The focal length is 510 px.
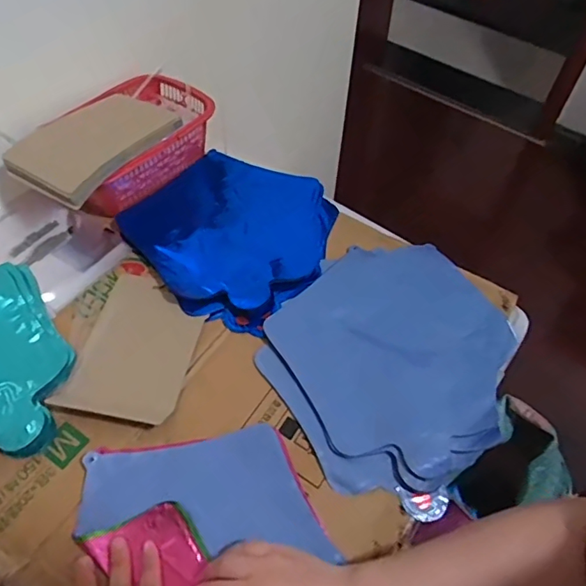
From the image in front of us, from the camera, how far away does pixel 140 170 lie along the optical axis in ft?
2.02

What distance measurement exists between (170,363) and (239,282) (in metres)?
0.12

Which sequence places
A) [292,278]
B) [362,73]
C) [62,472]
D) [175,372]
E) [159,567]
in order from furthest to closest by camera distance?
[362,73] → [292,278] → [175,372] → [62,472] → [159,567]

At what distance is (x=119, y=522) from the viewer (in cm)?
43.6

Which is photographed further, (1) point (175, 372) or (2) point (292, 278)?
(2) point (292, 278)

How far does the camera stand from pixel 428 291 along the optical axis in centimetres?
59.6

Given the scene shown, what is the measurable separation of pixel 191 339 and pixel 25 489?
20.1 centimetres

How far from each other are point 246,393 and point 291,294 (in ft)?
0.43

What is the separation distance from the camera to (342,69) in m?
1.34

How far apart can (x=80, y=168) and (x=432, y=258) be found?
1.488 ft

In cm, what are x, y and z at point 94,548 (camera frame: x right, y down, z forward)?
(-16.3, 21.1, 42.4)

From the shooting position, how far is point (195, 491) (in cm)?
45.0

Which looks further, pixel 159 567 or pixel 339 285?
pixel 339 285

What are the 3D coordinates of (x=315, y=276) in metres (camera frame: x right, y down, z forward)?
(0.027, -0.019, 0.602)

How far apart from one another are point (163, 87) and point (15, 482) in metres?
0.53

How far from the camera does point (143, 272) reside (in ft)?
1.97

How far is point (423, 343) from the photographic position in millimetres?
561

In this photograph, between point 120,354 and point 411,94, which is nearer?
point 120,354

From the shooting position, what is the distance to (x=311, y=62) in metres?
1.33

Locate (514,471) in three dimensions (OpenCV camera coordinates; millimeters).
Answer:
(394, 318, 917)

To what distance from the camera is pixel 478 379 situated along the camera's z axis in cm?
52.6

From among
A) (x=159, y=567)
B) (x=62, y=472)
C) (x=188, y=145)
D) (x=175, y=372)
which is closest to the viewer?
(x=159, y=567)

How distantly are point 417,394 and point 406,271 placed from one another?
155mm
